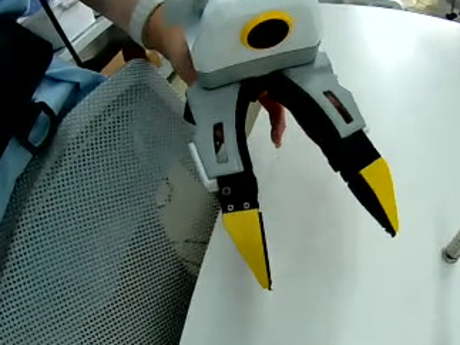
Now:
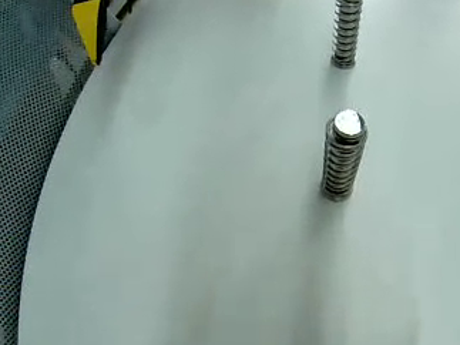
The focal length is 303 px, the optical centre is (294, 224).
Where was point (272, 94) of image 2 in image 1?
[395, 280]
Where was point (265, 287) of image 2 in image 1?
out of view
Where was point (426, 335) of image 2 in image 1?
out of view
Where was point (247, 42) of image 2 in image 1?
[368, 219]
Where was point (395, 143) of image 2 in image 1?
out of view
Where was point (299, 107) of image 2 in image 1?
[415, 293]
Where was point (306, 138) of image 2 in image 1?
[421, 321]
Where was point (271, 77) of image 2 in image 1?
[393, 262]
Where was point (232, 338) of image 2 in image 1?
out of view
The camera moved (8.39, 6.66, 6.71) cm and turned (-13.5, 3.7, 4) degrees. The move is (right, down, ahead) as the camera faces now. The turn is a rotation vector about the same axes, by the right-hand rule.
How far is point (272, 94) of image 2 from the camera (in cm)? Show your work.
Match in image 1: (395, 280)
Lens distortion: too large to triangulate
Depth by eye ≈ 18.2 cm
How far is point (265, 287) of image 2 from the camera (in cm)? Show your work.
Match in image 1: out of view, so can't triangulate
Depth by eye ≈ 14.9 cm
